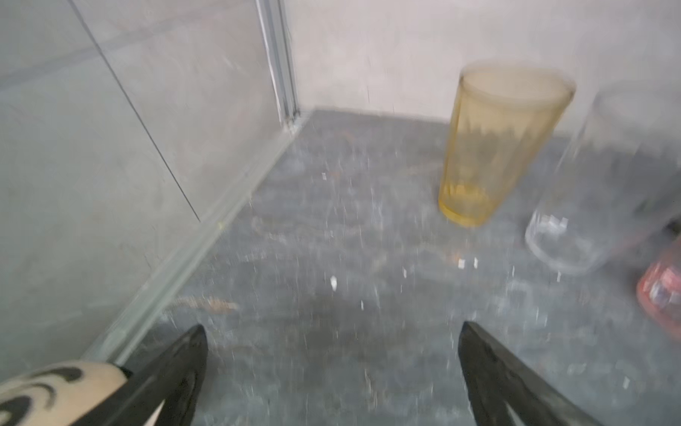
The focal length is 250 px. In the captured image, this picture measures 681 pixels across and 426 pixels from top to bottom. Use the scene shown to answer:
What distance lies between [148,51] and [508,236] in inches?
16.75

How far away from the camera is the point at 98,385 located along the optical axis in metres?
0.139

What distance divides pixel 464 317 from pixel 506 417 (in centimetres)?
15.5

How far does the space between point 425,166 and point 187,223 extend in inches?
13.56

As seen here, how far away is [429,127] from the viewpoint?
0.431 meters

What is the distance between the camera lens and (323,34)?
426mm

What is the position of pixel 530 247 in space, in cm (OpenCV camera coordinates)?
(19.8, 3.3, 27.2)

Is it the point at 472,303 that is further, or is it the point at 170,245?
the point at 170,245

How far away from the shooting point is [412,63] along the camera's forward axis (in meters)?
0.412

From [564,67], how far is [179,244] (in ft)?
1.935

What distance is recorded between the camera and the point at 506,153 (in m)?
0.217

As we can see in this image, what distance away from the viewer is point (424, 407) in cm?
18.8

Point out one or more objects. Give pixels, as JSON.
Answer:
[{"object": "clear glass", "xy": [599, 186]}, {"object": "tall amber glass", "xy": [497, 147]}]

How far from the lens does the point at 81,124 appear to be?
21.4cm

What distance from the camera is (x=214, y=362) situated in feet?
0.684

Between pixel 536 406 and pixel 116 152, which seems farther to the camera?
pixel 116 152

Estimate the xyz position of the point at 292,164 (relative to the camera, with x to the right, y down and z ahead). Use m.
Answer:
(-0.072, -0.069, 0.377)

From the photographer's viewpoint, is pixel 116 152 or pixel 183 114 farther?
pixel 183 114
